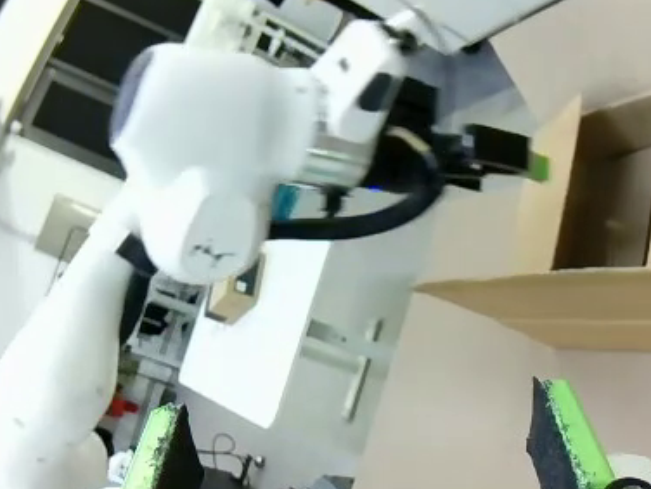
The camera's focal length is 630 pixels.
What's the camera's distance to point (198, 373)? Report lengths in mm. A rough figure will do. Answer in a sentence.
Point (198, 373) sits about 2281 mm away.
What's the camera's distance to point (599, 226)? Report lengths in mm. A rough figure will do. Answer in a sentence.
Point (599, 226) sits about 734 mm away.
What's the camera's distance to point (220, 111)? Report lengths in mm. A rough figure will do. Answer in a sentence.
Point (220, 111) sits about 407 mm away.
What's the camera's distance to point (452, 162)? Report lengths in mm. A rough figure will do. Answer in a sentence.
Point (452, 162) sits about 468 mm away.
What's the camera's distance to point (397, 259)? Report lengths in mm. A rough figure will do. Answer in a sentence.
Point (397, 259) sits about 2901 mm away.
